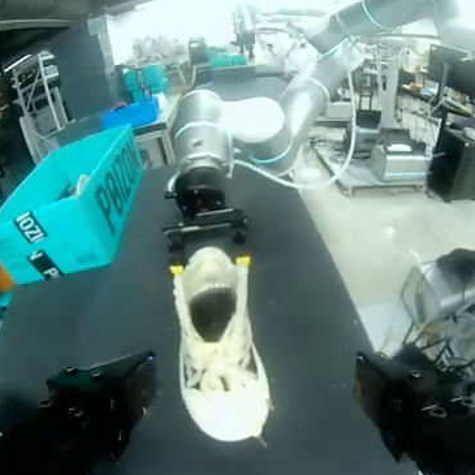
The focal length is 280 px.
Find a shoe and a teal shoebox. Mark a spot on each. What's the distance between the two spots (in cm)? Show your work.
Shoe: at (224, 385), depth ≈ 24.9 cm
Teal shoebox: at (59, 227), depth ≈ 39.0 cm
Offset across the image ≈ 36.0 cm
Depth offset = 39.0 − 24.9 = 14.1 cm
Straight-line distance = √(offset across the image² + depth offset²) = √(36.0² + 14.1²) = 38.7 cm
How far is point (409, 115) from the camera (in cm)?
321.2
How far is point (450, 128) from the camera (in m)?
1.549
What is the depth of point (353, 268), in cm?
136.8
